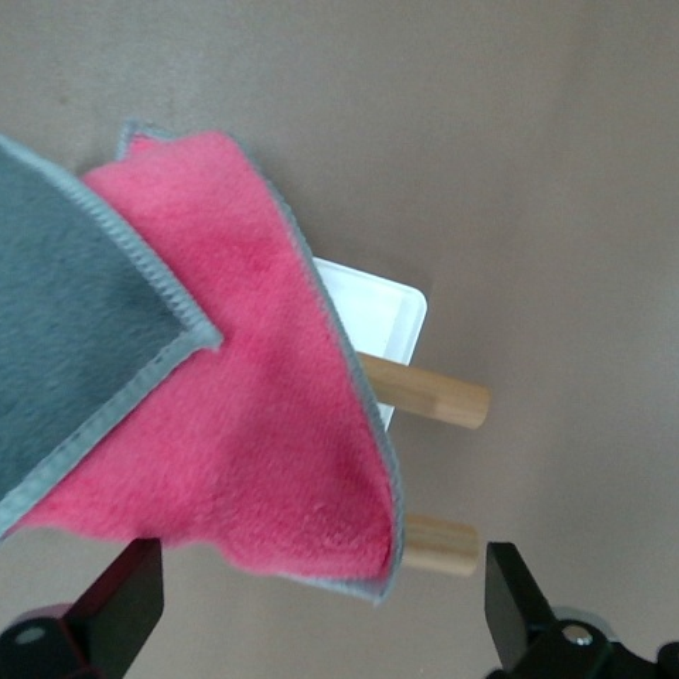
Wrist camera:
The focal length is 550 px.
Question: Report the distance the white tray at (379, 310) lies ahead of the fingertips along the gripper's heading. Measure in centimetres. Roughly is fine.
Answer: Roughly 12 cm.

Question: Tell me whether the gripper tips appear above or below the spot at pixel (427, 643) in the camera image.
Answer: In the camera image, the gripper tips are above the spot at pixel (427, 643).

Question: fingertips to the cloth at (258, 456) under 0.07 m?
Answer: Yes

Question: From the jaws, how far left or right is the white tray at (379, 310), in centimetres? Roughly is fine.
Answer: Close to 2 cm right.

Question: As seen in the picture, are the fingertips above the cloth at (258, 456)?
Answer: No.

